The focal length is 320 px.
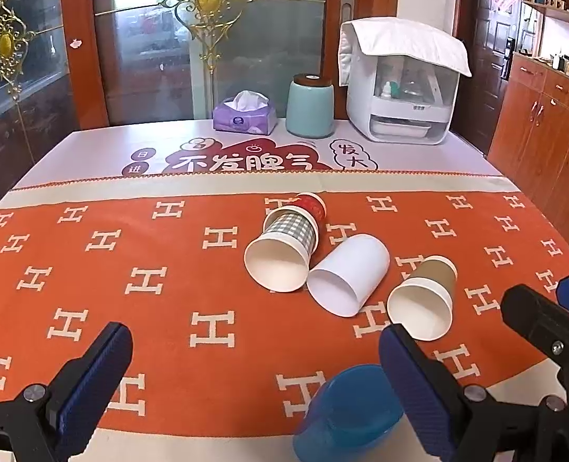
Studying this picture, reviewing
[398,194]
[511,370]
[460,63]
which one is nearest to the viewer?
[511,370]

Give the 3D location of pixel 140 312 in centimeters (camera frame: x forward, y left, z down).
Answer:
(32.3, 15.7, 9.1)

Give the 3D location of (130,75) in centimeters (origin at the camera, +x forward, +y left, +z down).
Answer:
(71.4, 39.8, -41.5)

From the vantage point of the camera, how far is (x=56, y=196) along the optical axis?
0.486 meters

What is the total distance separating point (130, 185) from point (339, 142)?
1.499 ft

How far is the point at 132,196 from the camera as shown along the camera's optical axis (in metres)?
0.497

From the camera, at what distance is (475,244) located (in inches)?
17.88

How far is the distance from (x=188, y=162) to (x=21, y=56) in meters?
0.692

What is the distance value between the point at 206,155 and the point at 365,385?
0.549 metres

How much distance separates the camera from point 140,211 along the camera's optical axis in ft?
1.527

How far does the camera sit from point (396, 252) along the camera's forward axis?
42.8 cm

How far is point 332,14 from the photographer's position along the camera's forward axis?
68.2cm

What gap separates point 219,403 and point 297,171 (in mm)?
429

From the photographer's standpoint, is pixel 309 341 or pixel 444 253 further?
pixel 444 253

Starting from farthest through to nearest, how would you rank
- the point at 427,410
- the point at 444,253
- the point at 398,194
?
the point at 398,194 → the point at 444,253 → the point at 427,410

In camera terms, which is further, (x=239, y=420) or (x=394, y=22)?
(x=394, y=22)

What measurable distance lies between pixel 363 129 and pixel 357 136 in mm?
25

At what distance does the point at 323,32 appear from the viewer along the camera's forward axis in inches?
28.18

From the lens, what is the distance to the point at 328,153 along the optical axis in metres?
0.656

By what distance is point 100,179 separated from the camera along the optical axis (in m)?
0.535

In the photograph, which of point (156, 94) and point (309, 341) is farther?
point (156, 94)

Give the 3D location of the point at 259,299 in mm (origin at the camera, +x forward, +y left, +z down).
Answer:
(354, 27, 76)

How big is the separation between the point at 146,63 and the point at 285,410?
82.8cm
